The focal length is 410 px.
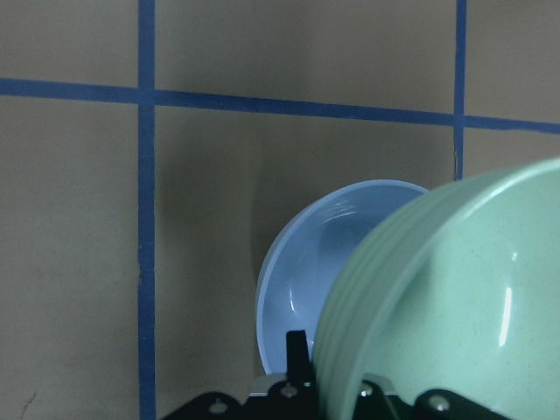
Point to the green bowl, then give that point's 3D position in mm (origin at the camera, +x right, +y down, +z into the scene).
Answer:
(455, 297), at (74, 39, 180)

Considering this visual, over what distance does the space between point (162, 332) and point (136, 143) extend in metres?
0.132

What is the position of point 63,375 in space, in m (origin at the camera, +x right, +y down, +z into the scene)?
(-0.149, 0.111, 0.272)

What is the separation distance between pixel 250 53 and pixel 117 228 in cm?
15.2

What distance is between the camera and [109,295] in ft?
0.906

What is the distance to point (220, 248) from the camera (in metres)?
0.296

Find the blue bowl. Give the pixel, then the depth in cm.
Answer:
(324, 271), 31.0 cm

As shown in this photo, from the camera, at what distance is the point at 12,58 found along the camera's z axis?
0.246 meters

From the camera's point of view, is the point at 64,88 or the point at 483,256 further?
the point at 64,88

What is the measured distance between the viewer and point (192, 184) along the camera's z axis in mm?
286

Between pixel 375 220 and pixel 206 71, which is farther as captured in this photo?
pixel 375 220

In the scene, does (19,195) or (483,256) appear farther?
(19,195)

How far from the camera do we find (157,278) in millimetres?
284

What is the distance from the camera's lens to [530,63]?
366mm

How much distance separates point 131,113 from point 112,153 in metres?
0.029

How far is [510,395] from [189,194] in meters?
0.218

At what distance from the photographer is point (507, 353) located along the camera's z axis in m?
0.184

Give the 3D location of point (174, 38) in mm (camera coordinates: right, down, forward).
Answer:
(-76, -115, 274)

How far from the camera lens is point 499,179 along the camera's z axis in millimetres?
122
